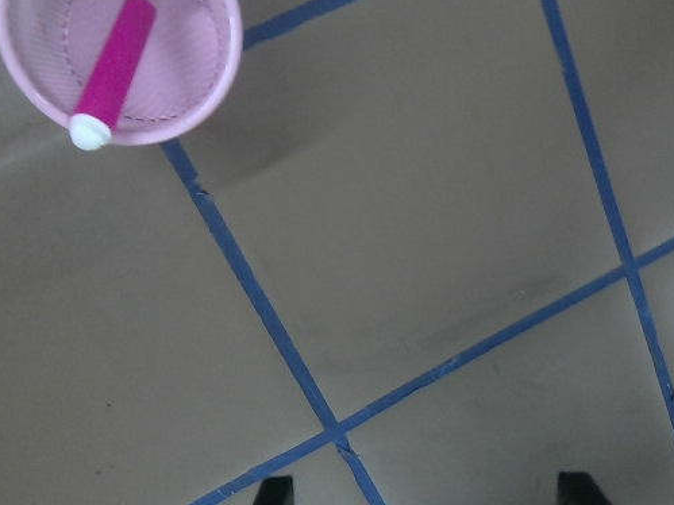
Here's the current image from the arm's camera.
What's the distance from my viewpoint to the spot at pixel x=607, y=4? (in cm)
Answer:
38.8 centimetres
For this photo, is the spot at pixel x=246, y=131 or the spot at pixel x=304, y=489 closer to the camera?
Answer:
The spot at pixel x=246, y=131
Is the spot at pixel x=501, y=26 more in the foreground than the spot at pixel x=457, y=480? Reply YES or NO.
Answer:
YES
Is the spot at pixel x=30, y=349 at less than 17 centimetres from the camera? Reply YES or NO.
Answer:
NO
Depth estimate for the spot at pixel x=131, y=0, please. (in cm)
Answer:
29.9 centimetres
